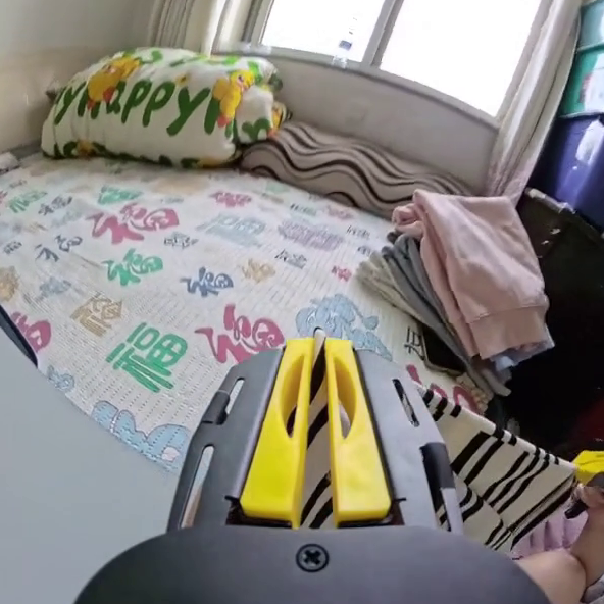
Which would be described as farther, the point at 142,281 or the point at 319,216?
the point at 319,216

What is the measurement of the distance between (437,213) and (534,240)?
47.5 centimetres

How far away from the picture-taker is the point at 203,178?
3.204 feet

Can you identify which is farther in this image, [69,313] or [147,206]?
[147,206]

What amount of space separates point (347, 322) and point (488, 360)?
0.29 meters

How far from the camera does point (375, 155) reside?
1.09 meters

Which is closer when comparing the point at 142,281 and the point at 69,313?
the point at 69,313

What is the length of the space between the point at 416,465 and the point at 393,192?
112.2 cm

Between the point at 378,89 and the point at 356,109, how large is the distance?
14.6 centimetres

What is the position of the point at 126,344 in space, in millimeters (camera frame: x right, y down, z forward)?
(-255, 55, 367)

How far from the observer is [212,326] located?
1.427ft

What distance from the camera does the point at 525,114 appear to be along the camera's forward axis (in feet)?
2.59

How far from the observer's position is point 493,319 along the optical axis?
1.546 ft

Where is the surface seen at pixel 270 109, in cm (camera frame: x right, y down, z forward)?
(-13.5, -78.6, 102.9)

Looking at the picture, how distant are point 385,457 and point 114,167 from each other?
1304mm

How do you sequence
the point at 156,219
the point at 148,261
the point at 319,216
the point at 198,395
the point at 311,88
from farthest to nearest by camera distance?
1. the point at 311,88
2. the point at 319,216
3. the point at 156,219
4. the point at 148,261
5. the point at 198,395

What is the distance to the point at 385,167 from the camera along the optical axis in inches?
41.60

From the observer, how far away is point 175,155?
99.6cm

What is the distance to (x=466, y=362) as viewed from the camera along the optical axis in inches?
19.60

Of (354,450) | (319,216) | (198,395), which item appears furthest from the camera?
(319,216)

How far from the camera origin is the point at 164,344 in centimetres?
38.6

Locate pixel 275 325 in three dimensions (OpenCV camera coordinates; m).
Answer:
(-0.044, 0.039, 0.474)

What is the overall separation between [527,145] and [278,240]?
1085 millimetres
